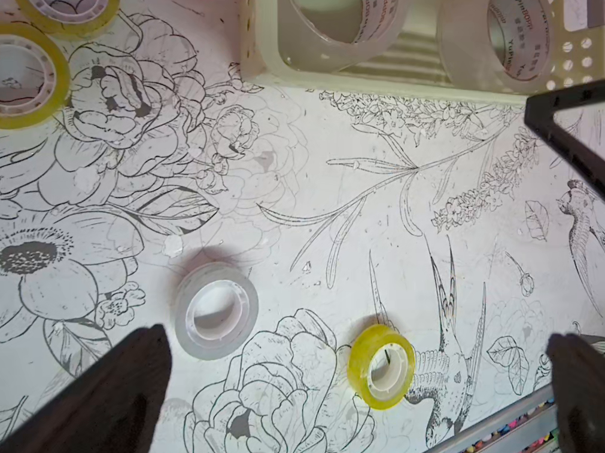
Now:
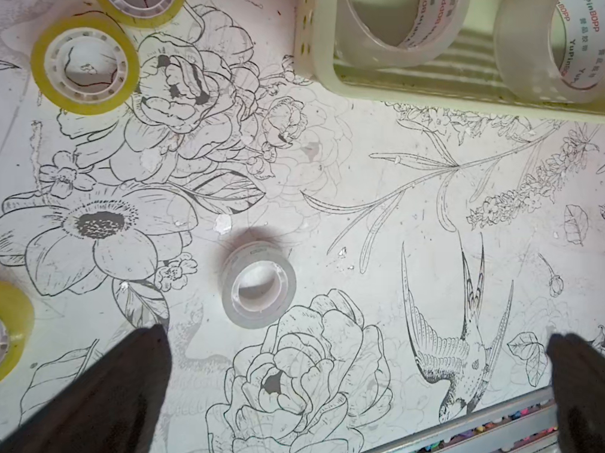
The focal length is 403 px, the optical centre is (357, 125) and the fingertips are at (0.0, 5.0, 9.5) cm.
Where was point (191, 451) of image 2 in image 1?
out of view
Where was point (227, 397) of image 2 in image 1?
[187, 448]
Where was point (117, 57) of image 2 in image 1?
[44, 69]
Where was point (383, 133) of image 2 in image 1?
[339, 138]
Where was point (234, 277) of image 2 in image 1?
[188, 303]
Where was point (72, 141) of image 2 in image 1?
out of view
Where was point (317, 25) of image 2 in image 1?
[258, 11]
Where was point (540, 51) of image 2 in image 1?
[482, 47]
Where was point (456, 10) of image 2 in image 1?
[398, 6]
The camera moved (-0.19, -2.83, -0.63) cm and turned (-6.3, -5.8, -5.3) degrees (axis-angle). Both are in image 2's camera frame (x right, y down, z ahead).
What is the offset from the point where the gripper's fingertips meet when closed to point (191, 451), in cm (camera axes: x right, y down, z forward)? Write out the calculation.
In image 1: out of view, so can't triangulate
Depth ≈ 26.2 cm
Right of the camera ≈ -10.8 cm
Down from the camera ≈ 19.9 cm
Offset = (right, down, depth) − fingertips = (-10.8, 19.9, 26.2) − (0.0, 5.0, 9.5) = (-10.8, 14.9, 16.7) cm
Between the fingers? no
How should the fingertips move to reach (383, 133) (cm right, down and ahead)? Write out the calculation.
In image 1: (339, 138)
Lens distortion: small
Without the rotation = (339, 138) rotated by (6.3, 5.8, 5.3) degrees = (381, 94)
Shift in y = 94 − 133 = -39 px
Pixels from centre = 94 − 125 = -31 px
Depth = (focal length × move down − pixels from centre × move ahead) ÷ shift = (403 × (-2.83) − (-31) × (-0.63)) ÷ (-39) = (-1140.49 − 19.53) ÷ (-39) = -1160.02 ÷ (-39) = 29.7 cm
Right of the camera = (x − centre x) × depth ÷ focal length = (383 − 357) × 29.7 ÷ 403 = 1.9 cm
Down from the camera = (y − centre y) × depth ÷ focal length = (133 − 125) × 29.7 ÷ 403 = 0.6 cm
Offset = (right, down, depth) − fingertips = (1.9, 0.6, 29.7) − (0.0, 5.0, 9.5) = (1.9, -4.4, 20.2) cm
Between the fingers? no
